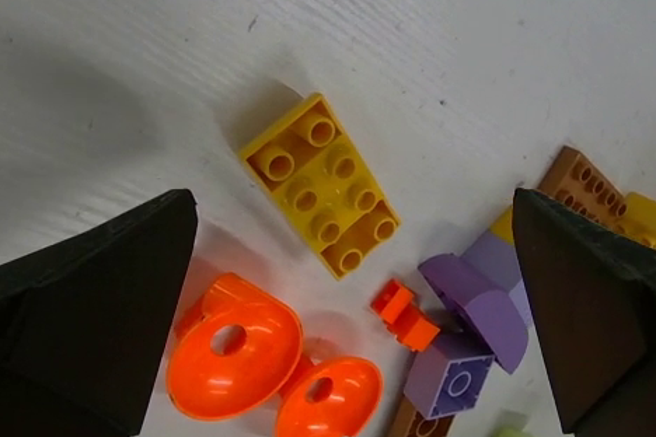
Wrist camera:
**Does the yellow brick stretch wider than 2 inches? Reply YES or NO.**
NO

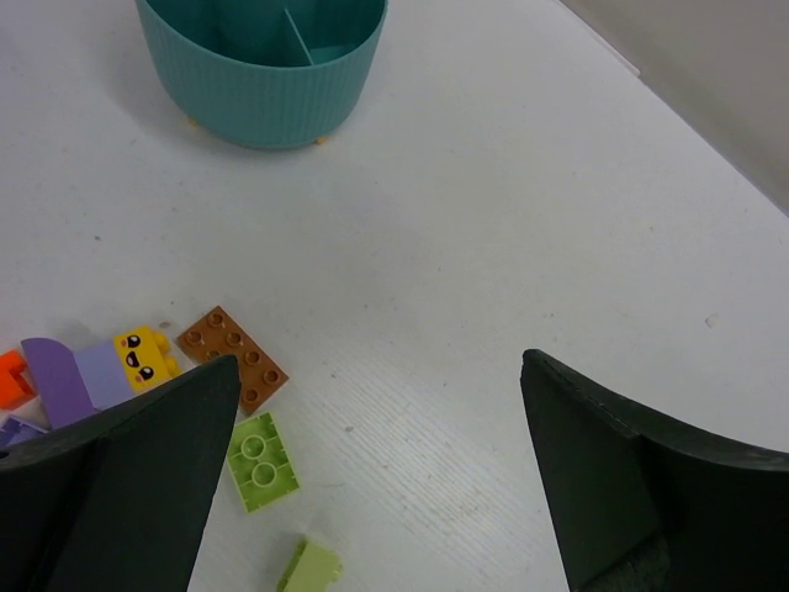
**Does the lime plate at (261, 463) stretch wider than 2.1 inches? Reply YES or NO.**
NO

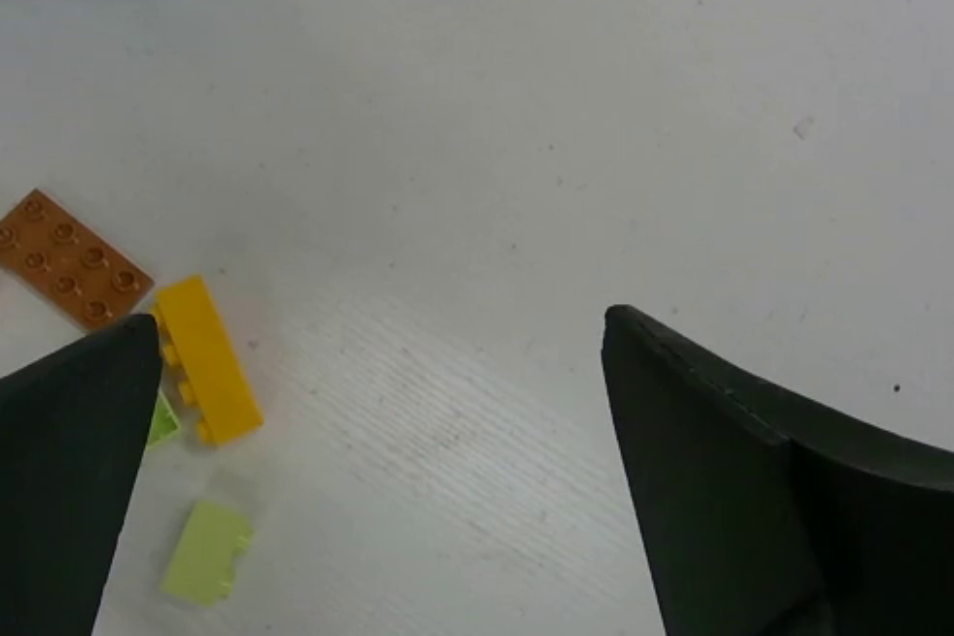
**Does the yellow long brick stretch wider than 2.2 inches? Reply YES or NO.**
NO

